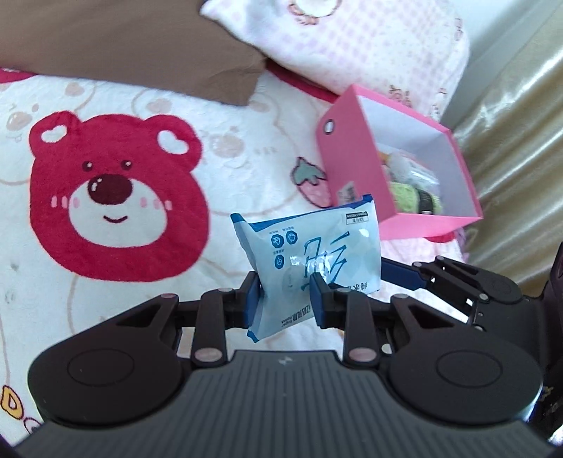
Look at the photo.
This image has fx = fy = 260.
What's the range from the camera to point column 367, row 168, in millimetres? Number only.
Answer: 309
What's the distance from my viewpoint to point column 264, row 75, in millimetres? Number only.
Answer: 413
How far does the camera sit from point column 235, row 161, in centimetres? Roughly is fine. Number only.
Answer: 34
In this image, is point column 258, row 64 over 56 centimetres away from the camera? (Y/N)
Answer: N
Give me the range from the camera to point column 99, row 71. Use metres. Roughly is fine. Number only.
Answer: 0.26
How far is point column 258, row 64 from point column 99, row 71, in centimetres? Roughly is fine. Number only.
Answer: 24
